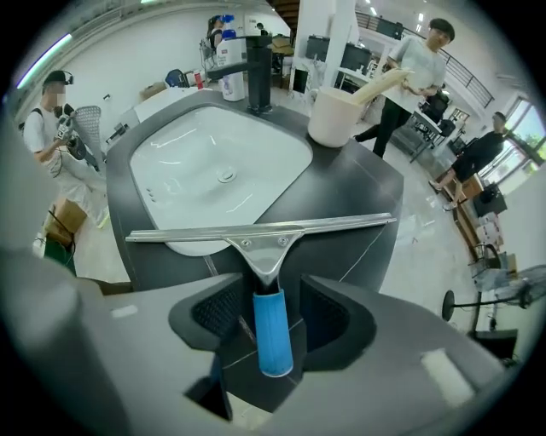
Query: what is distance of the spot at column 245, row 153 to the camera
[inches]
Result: That's 8.8 in.
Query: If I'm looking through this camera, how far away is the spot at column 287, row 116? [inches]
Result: Depth: 11.1 in.
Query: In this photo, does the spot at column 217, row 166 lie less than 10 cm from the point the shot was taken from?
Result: no
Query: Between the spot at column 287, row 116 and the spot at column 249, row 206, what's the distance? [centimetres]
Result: Roughly 26.9 cm in a straight line.
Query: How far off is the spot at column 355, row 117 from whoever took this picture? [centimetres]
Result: Looks like 18.2 cm.
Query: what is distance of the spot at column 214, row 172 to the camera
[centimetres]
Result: Roughly 20.4 cm.
